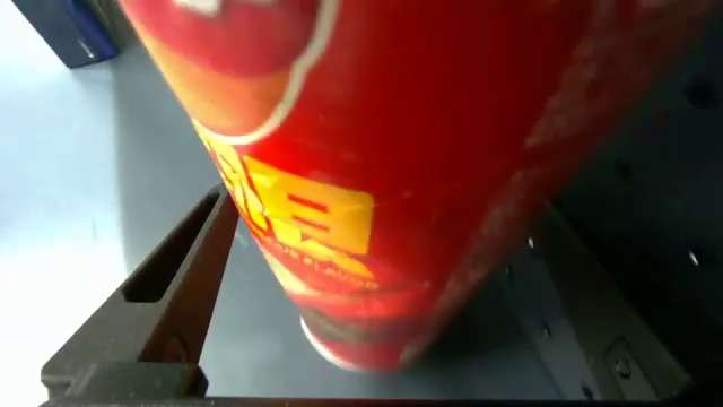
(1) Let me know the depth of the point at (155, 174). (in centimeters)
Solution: The camera is 21.6 cm from the point at (155, 174).
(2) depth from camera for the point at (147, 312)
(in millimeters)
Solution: Roughly 73 mm.
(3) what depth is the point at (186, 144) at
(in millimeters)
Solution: Looks like 228 mm.
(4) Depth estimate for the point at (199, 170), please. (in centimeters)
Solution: Somewhere near 21.8 cm.
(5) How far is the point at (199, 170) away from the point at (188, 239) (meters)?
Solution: It's about 0.137 m.
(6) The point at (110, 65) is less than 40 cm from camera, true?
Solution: Yes.
